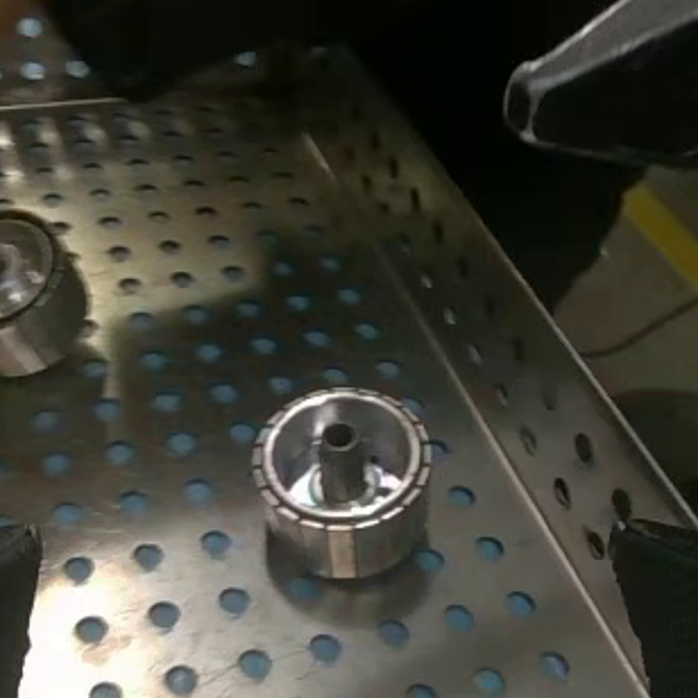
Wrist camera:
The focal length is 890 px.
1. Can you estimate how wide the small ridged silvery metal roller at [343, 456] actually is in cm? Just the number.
3.4
